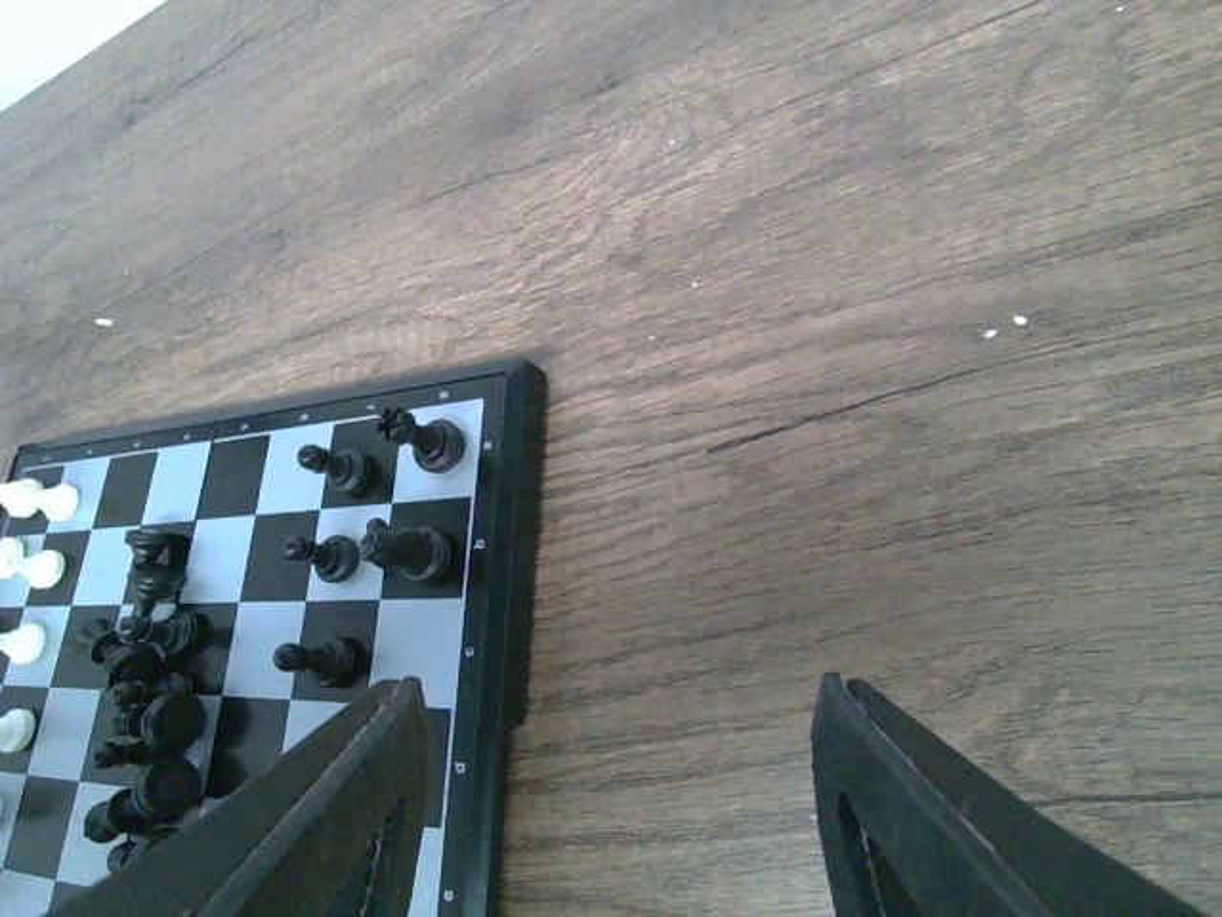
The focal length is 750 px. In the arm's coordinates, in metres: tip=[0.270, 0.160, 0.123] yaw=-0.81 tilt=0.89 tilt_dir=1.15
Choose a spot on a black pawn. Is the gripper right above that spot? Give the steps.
Black pawn: pixel (337, 663)
Where the gripper would land: (804, 733)
Offset right in the picture ≈ -0.136 m
Offset up in the picture ≈ 0.020 m
Picture right, in the arm's axes = (cos(yaw), sin(yaw)) = (cos(-0.81), sin(-0.81)) = (0.689, -0.724)
Picture up, in the arm's axes = (-sin(yaw), cos(yaw)) = (0.724, 0.689)
Move = offset right × picture right + offset up × picture up = -0.136 × (0.689, -0.724) + 0.020 × (0.724, 0.689) = (-0.079, 0.112) m
New position = tip + move = (0.270, 0.160) + (-0.079, 0.112) = (0.191, 0.272) m
Length of the move = √((-0.079)² + 0.112²) = 0.137 m
Lined up (within 0.02 m)? 0.137 ≥ 0.02, so no
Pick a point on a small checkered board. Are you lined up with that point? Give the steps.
Small checkered board: pixel (218, 478)
Where the gripper would land: (804, 733)
Offset right in the picture ≈ -0.211 m
Offset up in the picture ≈ 0.092 m
Picture right, in the arm's axes = (cos(yaw), sin(yaw)) = (cos(-0.81), sin(-0.81)) = (0.689, -0.724)
Picture up, in the arm's axes = (-sin(yaw), cos(yaw)) = (0.724, 0.689)
Move = offset right × picture right + offset up × picture up = -0.211 × (0.689, -0.724) + 0.092 × (0.724, 0.689) = (-0.079, 0.216) m
New position = tip + move = (0.270, 0.160) + (-0.079, 0.216) = (0.191, 0.376) m
Length of the move = √((-0.079)² + 0.216²) = 0.230 m
Lined up (within 0.02 m)? 0.230 ≥ 0.02, so no
